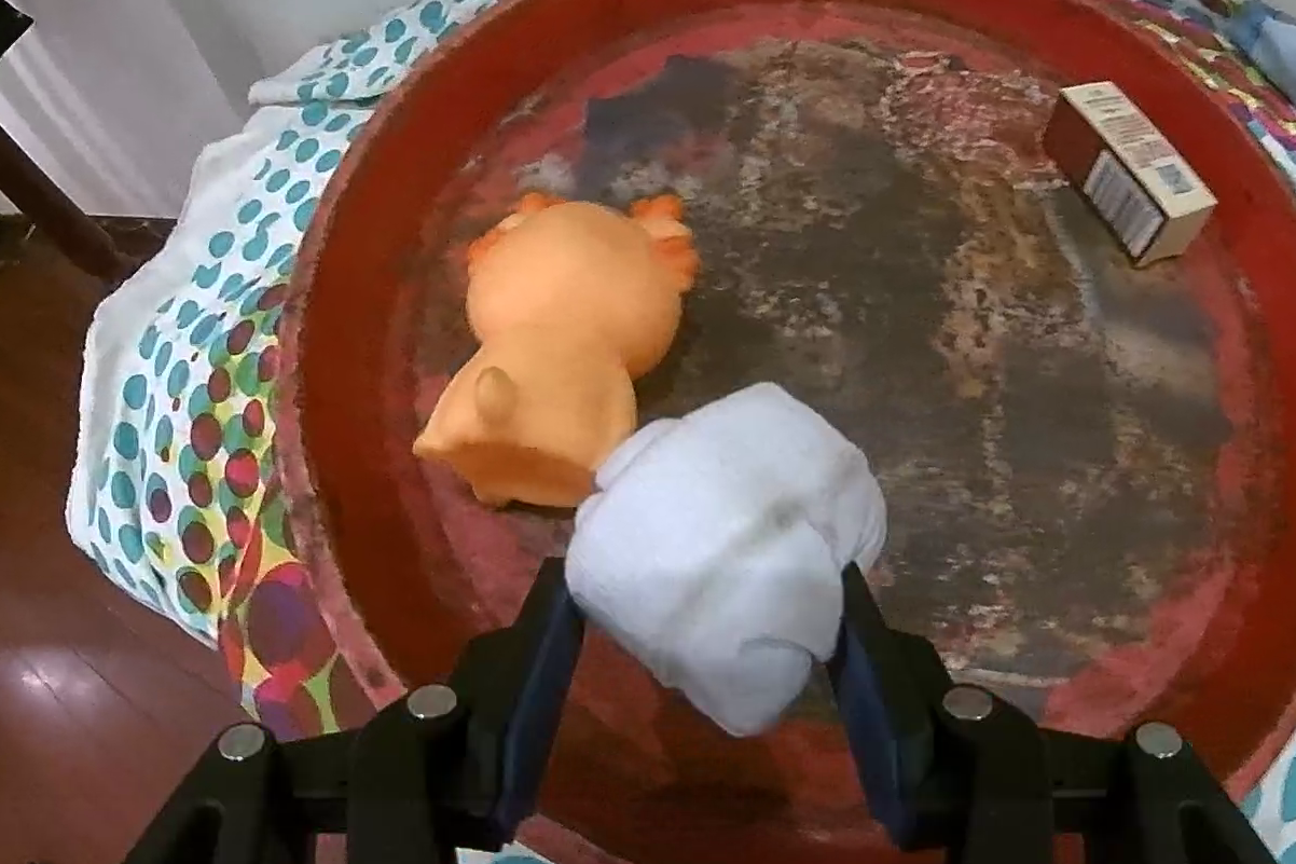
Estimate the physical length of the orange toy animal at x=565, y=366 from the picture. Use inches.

2.8

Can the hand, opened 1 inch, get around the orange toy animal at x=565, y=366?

nope

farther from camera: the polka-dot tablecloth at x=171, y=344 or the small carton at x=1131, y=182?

polka-dot tablecloth

